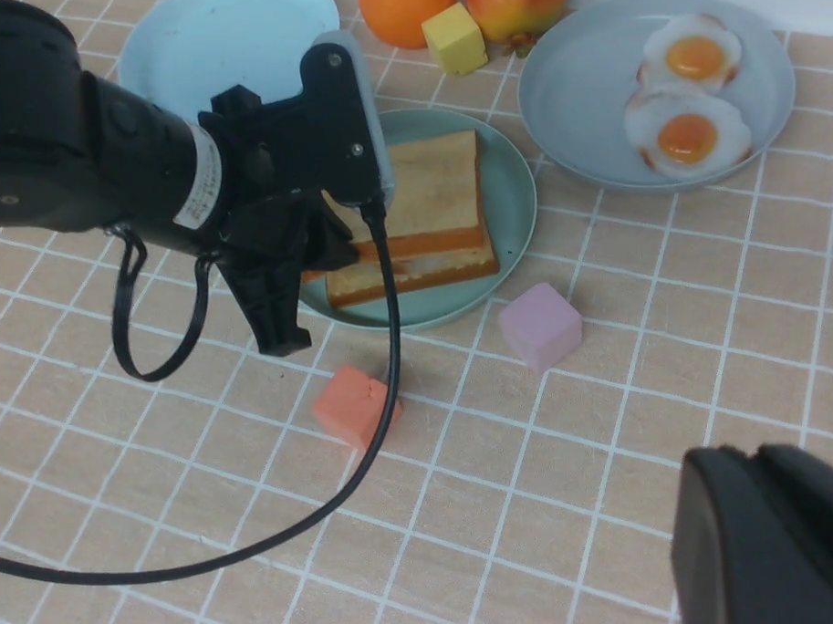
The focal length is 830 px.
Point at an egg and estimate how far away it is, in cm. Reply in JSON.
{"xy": [692, 50], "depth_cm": 60.4}
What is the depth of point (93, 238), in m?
0.625
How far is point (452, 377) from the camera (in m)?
0.513
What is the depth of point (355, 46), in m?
0.375
